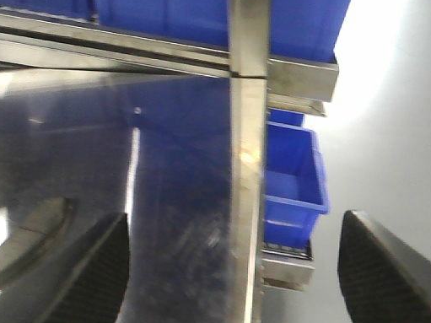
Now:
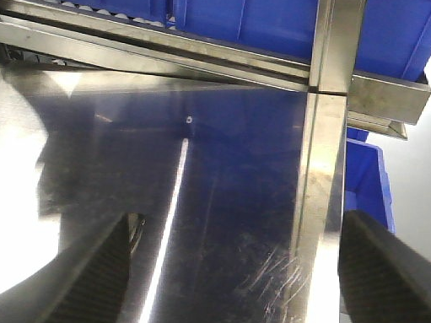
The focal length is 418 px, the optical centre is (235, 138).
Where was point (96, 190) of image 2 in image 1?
[24, 181]
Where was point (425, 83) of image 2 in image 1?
[335, 62]
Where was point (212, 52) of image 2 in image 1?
[137, 45]
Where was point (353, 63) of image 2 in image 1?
[268, 48]
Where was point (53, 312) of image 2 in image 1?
on the gripper
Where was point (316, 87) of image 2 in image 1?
[237, 72]
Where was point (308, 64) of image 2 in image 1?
[227, 51]
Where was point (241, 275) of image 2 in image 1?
[165, 241]
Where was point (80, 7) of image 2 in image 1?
[0, 7]
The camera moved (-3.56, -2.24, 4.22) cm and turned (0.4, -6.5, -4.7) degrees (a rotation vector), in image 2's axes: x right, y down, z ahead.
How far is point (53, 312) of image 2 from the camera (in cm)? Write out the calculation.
In image 1: it moves with the camera, so can't triangulate
Estimated depth ≈ 7.1 cm
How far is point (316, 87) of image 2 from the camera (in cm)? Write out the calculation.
In image 1: (237, 72)
Lens distortion: small
With the camera's turn undone = (237, 72) rotated by (-0.4, 6.5, 4.7) degrees = (290, 77)
Shift in x = 290 − 316 = -26 px
Pixels from centre = 290 − 235 = 55 px
Depth = (focal length × move right − pixels from centre × move ahead) ÷ shift = (418 × (-3.56) − 55 × 4.22) ÷ (-26) = (-1488.08 − 232.1) ÷ (-26) = -1720.18 ÷ (-26) = 66.2 cm
